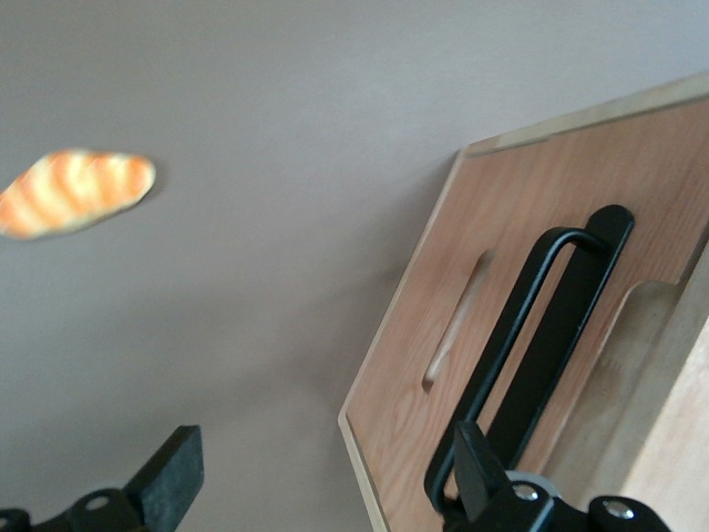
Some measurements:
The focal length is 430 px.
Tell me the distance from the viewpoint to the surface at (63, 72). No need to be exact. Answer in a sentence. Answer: The distance from the camera to the surface at (63, 72) is 38 centimeters.
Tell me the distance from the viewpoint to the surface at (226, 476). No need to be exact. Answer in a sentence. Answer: The distance from the camera to the surface at (226, 476) is 46 centimeters.
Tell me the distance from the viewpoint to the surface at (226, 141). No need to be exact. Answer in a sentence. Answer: The distance from the camera to the surface at (226, 141) is 41 centimeters.
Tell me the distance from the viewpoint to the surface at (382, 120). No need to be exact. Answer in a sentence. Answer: The distance from the camera to the surface at (382, 120) is 44 centimeters.
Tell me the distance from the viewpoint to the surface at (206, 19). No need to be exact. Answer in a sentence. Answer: The distance from the camera to the surface at (206, 19) is 40 centimeters.
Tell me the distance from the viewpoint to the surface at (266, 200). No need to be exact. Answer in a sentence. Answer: The distance from the camera to the surface at (266, 200) is 43 centimeters.
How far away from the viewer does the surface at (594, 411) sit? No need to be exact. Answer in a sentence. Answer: From the viewpoint of this photo, the surface at (594, 411) is 20 centimeters away.
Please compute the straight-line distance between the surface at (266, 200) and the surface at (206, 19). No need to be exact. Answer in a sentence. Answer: The actual distance between the surface at (266, 200) and the surface at (206, 19) is close to 17 centimeters.
